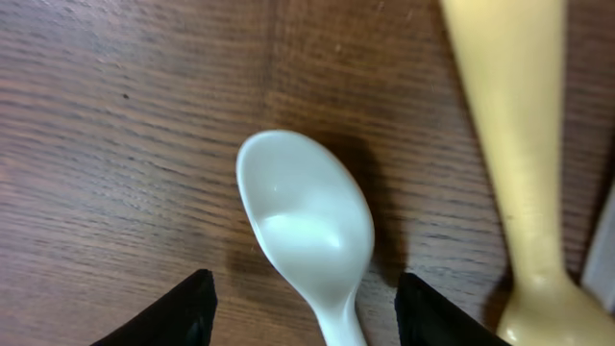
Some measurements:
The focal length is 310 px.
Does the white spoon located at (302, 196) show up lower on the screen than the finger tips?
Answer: No
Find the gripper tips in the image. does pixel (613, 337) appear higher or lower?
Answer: Lower
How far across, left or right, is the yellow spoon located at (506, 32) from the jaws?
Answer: Right: 0.043m
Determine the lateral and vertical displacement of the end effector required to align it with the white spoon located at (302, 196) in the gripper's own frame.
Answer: Left: 0.000m and up: 0.031m
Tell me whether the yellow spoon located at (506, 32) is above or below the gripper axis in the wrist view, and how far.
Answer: Up: 0.071m
